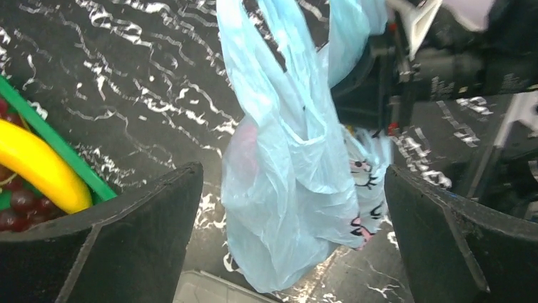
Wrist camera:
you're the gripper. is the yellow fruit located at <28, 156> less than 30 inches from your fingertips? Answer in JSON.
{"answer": true}
